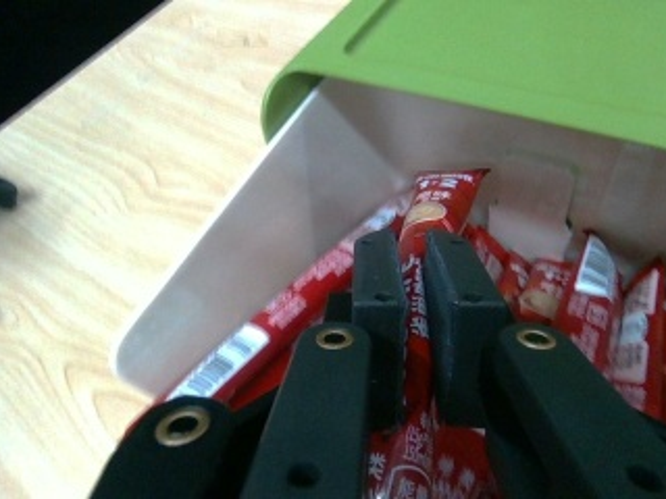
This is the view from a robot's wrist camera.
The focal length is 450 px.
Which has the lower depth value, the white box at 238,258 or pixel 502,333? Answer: Closer: pixel 502,333
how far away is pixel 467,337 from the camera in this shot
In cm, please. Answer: Depth: 7.4 cm.
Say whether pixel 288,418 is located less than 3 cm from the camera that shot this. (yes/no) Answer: No.
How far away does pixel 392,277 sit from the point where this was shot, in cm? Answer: It's 8.4 cm away.
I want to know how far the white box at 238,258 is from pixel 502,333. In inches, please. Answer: The distance is about 3.5 in.
